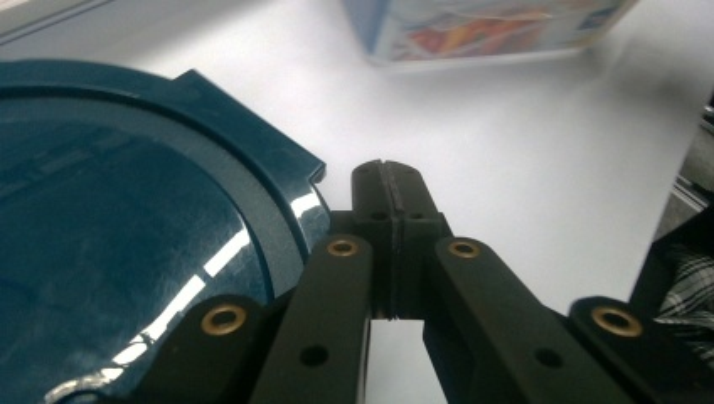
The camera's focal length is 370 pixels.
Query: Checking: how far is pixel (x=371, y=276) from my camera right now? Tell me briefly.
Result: Estimated at 7.1 cm.
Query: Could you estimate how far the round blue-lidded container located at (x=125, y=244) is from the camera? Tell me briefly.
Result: 12.1 cm from the camera.
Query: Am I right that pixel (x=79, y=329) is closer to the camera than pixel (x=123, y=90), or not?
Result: Yes
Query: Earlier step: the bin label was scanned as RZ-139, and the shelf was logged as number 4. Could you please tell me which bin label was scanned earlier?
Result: The bin label scanned earlier was RZ-139.
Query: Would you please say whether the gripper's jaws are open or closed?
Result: The gripper's jaws are closed.
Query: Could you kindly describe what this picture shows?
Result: A black gripper points over a white surface, with a large round dark teal object on the left, part of a blurry box with a colourful picture at the top, and some checked fabric at the right edge.
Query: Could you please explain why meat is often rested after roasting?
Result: Resting lets the juices settle back through the meat, so less is lost when it is carved.
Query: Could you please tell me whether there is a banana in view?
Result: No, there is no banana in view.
